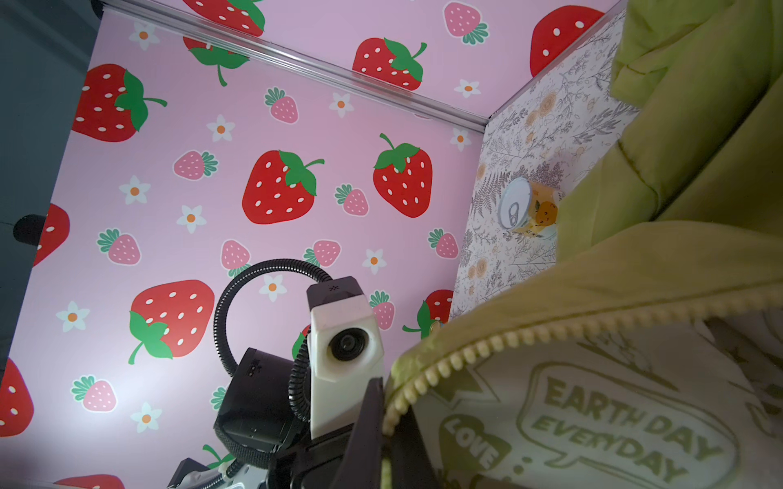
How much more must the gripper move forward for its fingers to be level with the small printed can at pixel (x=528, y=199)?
about 11.5in

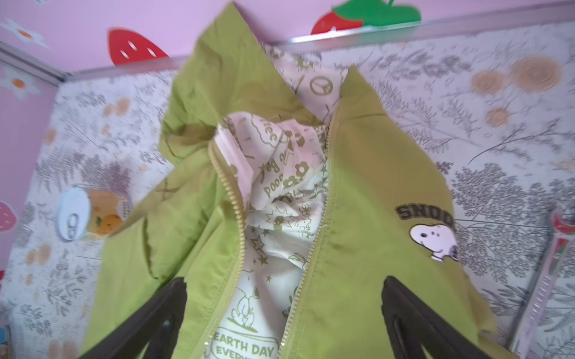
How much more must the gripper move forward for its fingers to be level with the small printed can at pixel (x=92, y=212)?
about 6.9in

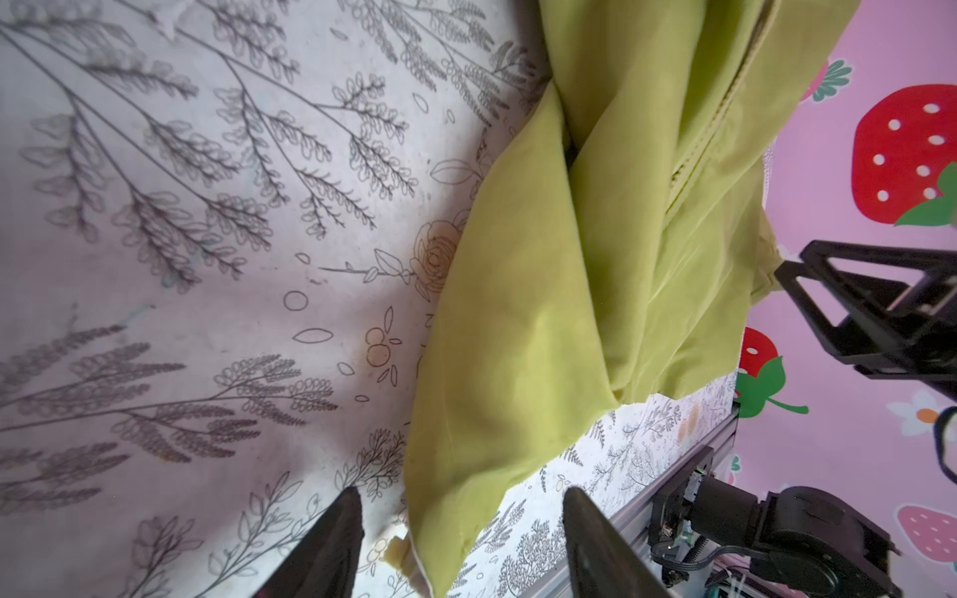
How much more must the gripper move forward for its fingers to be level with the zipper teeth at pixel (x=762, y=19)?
about 3.7in

